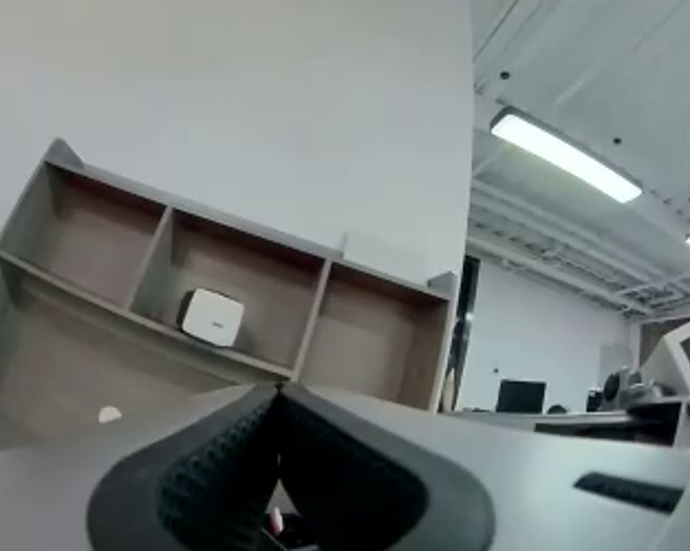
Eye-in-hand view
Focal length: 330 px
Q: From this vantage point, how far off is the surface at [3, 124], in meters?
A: 0.556 meters.
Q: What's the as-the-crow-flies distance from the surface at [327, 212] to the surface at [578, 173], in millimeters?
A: 1921 millimeters.
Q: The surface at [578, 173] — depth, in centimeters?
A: 186.7 centimeters.
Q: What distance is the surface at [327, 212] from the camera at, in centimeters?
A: 76.4 centimeters.
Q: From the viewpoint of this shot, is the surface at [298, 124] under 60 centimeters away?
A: No.
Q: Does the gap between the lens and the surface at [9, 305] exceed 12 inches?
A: Yes.
